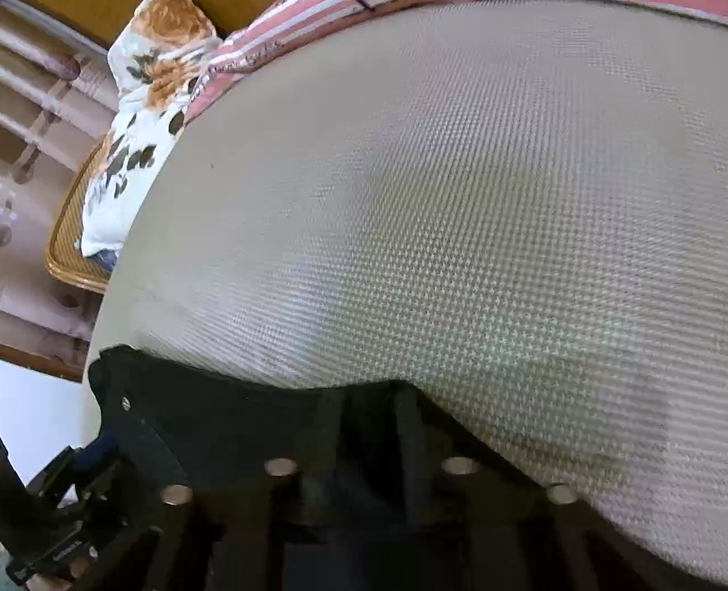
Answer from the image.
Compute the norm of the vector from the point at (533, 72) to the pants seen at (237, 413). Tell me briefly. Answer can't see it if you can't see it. About 22.8 cm, straight-line.
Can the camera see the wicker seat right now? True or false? true
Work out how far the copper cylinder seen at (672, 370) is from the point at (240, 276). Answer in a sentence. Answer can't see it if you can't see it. can't see it
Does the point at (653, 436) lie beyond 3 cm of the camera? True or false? true
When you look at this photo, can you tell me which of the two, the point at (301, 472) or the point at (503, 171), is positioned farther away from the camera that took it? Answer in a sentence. The point at (503, 171) lies farther out.
